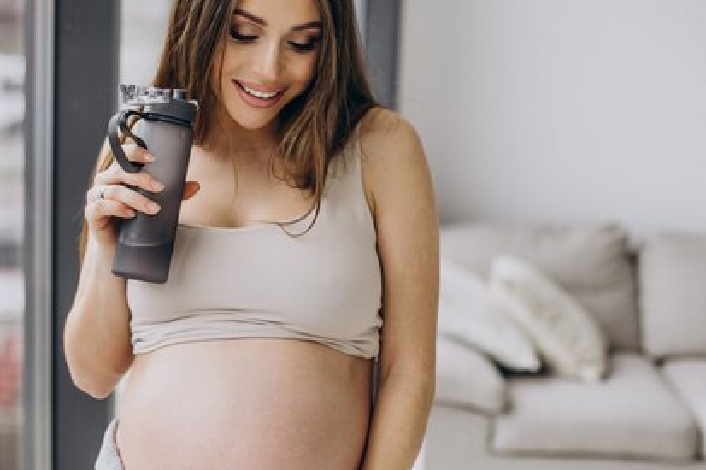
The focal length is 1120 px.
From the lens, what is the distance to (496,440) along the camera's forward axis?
9.94 ft

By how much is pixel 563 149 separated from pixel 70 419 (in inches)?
114

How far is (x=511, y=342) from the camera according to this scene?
127 inches

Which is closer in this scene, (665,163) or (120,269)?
(120,269)

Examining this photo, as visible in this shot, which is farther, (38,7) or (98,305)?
(38,7)

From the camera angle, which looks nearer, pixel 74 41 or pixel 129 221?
pixel 129 221

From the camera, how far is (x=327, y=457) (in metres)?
1.17

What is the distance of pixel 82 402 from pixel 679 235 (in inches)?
104

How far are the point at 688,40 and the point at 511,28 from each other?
67 cm

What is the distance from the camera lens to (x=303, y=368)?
1156mm

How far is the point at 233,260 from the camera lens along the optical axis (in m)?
1.15

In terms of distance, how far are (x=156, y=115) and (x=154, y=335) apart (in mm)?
261

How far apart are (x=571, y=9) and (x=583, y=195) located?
28.2 inches

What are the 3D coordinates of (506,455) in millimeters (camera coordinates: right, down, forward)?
(419, 600, 3036)

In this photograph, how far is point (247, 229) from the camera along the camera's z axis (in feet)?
3.79

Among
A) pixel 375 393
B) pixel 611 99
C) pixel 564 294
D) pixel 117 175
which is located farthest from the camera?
pixel 611 99

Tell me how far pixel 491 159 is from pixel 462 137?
0.14 meters

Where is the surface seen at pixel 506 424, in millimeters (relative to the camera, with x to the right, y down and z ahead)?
(417, 514, 3023)

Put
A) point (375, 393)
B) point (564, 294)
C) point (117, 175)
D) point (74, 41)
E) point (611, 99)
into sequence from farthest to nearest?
point (611, 99) → point (564, 294) → point (74, 41) → point (375, 393) → point (117, 175)

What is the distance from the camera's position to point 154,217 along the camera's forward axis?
1064 millimetres

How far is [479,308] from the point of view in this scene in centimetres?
325

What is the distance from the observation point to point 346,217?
1.16 meters

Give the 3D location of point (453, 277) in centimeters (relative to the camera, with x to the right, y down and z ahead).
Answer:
(30, 13, 333)
